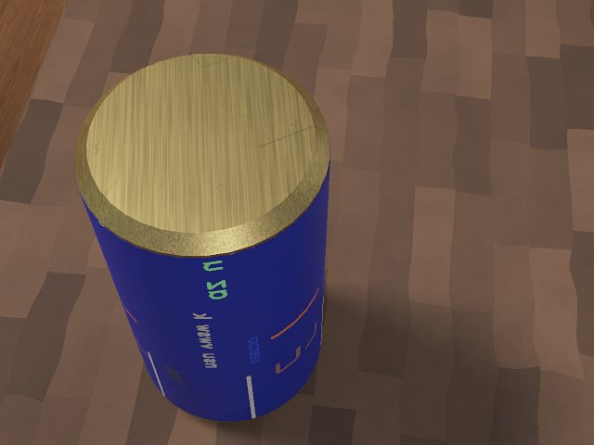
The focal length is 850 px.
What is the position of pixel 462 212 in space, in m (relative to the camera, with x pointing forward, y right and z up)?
(0.349, 0.068, 0.004)

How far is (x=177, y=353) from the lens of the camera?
253 millimetres

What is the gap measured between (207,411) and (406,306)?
87 millimetres

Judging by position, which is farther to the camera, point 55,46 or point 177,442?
point 55,46

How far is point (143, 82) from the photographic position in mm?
226

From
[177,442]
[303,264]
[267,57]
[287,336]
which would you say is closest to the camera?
[303,264]

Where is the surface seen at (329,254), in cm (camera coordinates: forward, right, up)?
(33.9, 1.3, -1.3)

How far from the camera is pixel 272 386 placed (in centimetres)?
28.0

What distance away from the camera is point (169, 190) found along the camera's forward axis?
207mm

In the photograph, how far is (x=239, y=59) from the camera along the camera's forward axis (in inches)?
9.06

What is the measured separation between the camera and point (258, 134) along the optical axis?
0.708 ft

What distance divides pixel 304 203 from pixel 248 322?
0.044 meters

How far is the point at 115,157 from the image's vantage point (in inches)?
8.35

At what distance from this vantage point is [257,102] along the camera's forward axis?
222 mm

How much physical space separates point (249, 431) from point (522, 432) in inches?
3.78

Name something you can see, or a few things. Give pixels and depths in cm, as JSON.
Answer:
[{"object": "can", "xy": [213, 226], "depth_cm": 20.1}]

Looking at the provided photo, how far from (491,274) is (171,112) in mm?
165

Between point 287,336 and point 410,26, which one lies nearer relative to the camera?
point 287,336
